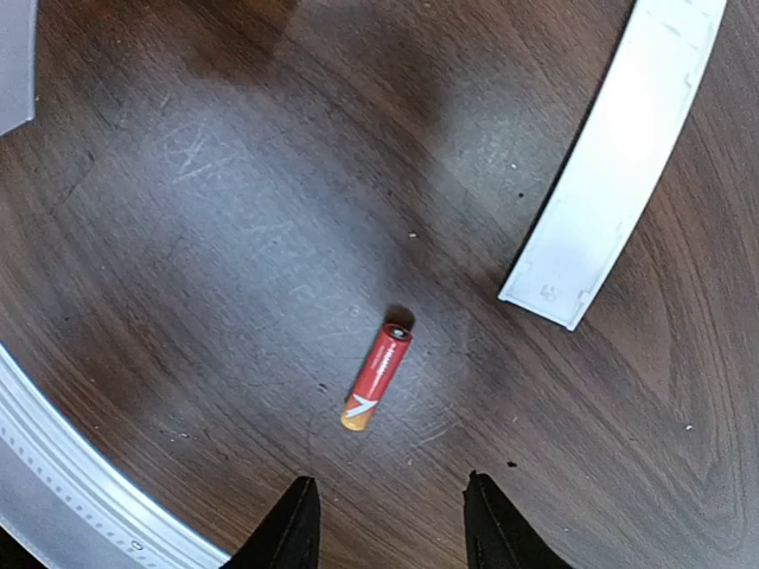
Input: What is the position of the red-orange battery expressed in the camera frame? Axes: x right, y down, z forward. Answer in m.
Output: [0.001, 0.022, 0.127]
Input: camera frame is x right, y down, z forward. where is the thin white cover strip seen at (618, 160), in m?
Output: [0.069, -0.036, 0.102]
